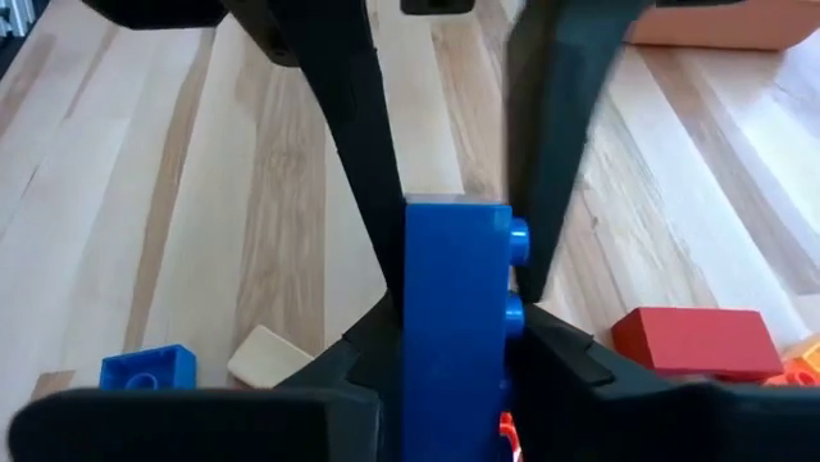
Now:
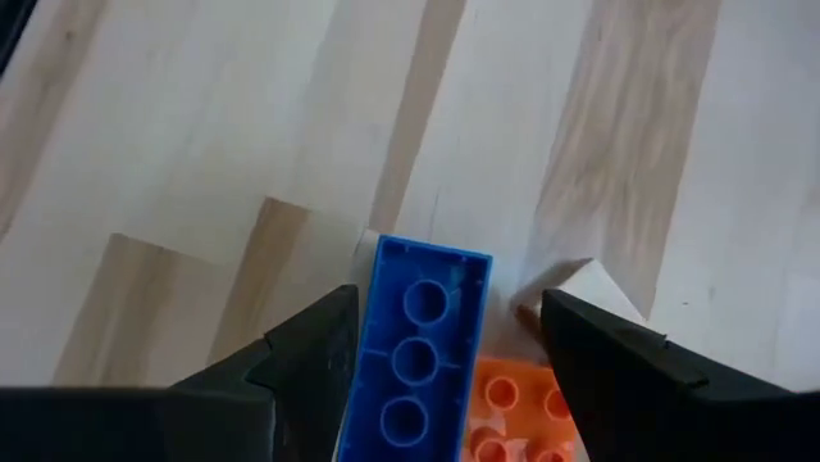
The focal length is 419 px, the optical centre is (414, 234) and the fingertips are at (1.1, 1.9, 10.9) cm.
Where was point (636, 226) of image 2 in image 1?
[302, 297]
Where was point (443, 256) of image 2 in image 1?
[150, 355]
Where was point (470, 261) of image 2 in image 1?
[167, 352]
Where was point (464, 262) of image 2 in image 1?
[166, 353]
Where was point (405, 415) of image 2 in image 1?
out of view
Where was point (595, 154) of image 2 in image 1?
[268, 266]
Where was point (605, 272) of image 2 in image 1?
[271, 332]
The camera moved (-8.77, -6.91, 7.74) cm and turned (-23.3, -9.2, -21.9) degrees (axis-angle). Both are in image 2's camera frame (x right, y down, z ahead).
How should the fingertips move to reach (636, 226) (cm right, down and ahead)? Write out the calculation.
In image 1: (302, 297)
Lens distortion: small
Without the rotation = (302, 297) rotated by (23.3, 9.2, 21.9) degrees = (386, 94)
Shift in x = 386 - 636 = -250 px
Pixels from centre = 386 - 414 = -28 px
Depth = (focal length · move right - pixels from centre · move ahead) / shift = (419 · (-8.77) - (-28) · 7.74) / (-250) = (-3674.63 - (-216.72)) / (-250) = -3457.91 / (-250) = 13.8 cm
Right of the camera = (x - centre x) · depth / focal length = (636 - 414) · 13.8 / 419 = 7.3 cm
Down from the camera = (y - centre y) · depth / focal length = (226 - 234) · 13.8 / 419 = -0.3 cm
Offset = (right, down, depth) - fingertips = (7.3, -0.3, 13.8) - (1.1, 1.9, 10.9) = (6.2, -2.2, 2.9) cm
Between the fingers? no
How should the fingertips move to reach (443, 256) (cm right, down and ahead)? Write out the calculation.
In image 1: (150, 355)
Lens distortion: small
Without the rotation = (150, 355) rotated by (23.3, 9.2, 21.9) degrees = (240, 95)
Shift in x = 240 - 443 = -203 px
Pixels from centre = 240 - 414 = -174 px
Depth = (focal length · move right - pixels from centre · move ahead) / shift = (419 · (-8.77) - (-174) · 7.74) / (-203) = (-3674.63 - (-1346.76)) / (-203) = -2327.87 / (-203) = 11.5 cm
Right of the camera = (x - centre x) · depth / focal length = (443 - 414) · 11.5 / 419 = 0.8 cm
Down from the camera = (y - centre y) · depth / focal length = (256 - 234) · 11.5 / 419 = 0.6 cm
Offset = (right, down, depth) - fingertips = (0.8, 0.6, 11.5) - (1.1, 1.9, 10.9) = (-0.3, -1.3, 0.6) cm
Between the fingers? maybe
